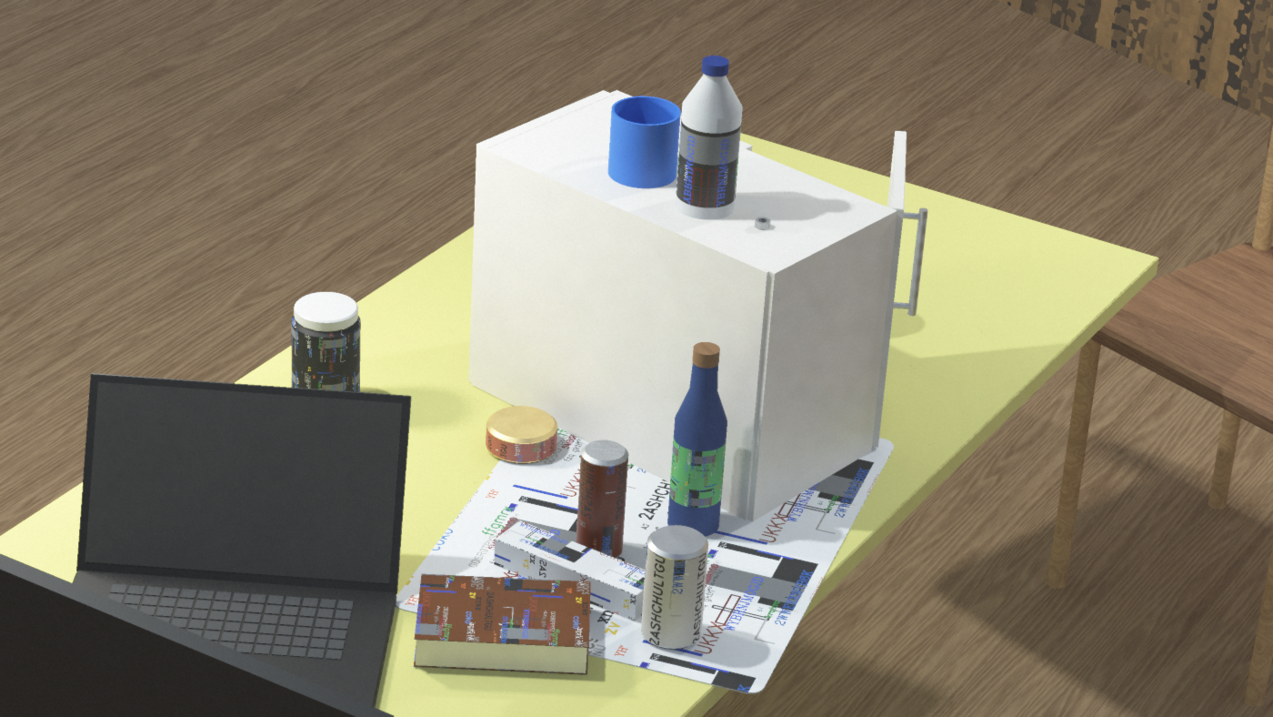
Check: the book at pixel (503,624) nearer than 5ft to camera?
No
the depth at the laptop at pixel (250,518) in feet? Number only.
11.2
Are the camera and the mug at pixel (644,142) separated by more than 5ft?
Yes
